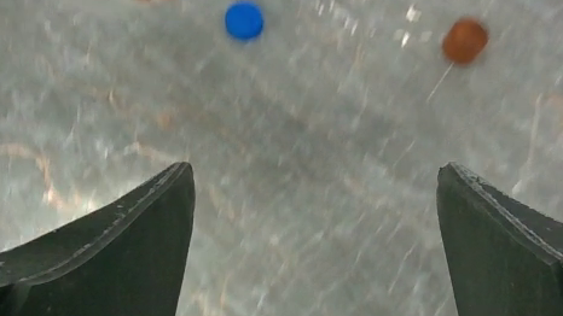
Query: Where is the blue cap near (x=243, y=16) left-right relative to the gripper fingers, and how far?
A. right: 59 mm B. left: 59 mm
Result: B
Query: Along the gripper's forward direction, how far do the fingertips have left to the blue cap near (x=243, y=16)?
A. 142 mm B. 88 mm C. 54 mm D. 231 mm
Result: D
